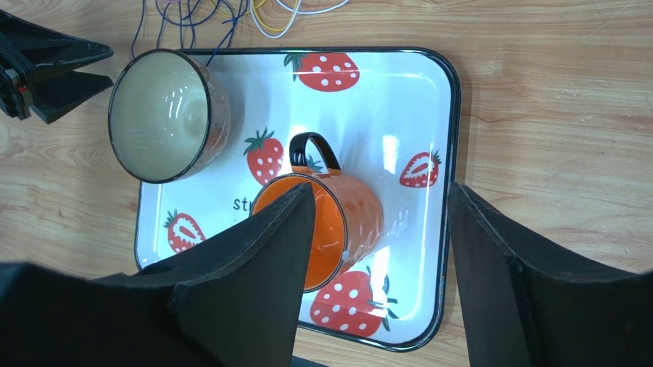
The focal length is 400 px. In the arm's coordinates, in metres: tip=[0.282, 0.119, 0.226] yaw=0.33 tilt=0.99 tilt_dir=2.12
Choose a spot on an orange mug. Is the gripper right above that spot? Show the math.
Orange mug: at (349, 217)
Spot straight below the gripper: (461, 181)
Offset right in the picture ≈ -0.071 m
Offset up in the picture ≈ -0.024 m
Picture right, in the arm's axes = (cos(yaw), sin(yaw)) = (cos(0.33), sin(0.33)) = (0.946, 0.324)
Picture up, in the arm's axes = (-sin(yaw), cos(yaw)) = (-0.324, 0.946)
Move = offset right · picture right + offset up · picture up = -0.071 · (0.946, 0.324) + (-0.024) · (-0.324, 0.946) = (-0.059, -0.046) m
Goal = tip + move = (0.282, 0.119) + (-0.059, -0.046) = (0.223, 0.073) m
Length of the move = √((-0.059)² + (-0.046)²) = 0.075 m
Lined up (within 0.02 m)? 0.075 ≥ 0.02, so no
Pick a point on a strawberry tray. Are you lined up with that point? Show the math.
Strawberry tray: at (382, 108)
Spot straight below the gripper: (461, 181)
Offset right in the picture ≈ -0.070 m
Offset up in the picture ≈ 0.068 m
Picture right, in the arm's axes = (cos(yaw), sin(yaw)) = (cos(0.33), sin(0.33)) = (0.946, 0.324)
Picture up, in the arm's axes = (-sin(yaw), cos(yaw)) = (-0.324, 0.946)
Move = offset right · picture right + offset up · picture up = -0.070 · (0.946, 0.324) + 0.068 · (-0.324, 0.946) = (-0.088, 0.042) m
Goal = tip + move = (0.282, 0.119) + (-0.088, 0.042) = (0.194, 0.161) m
Length of the move = √((-0.088)² + 0.042²) = 0.098 m
Lined up (within 0.02 m)? 0.098 ≥ 0.02, so no
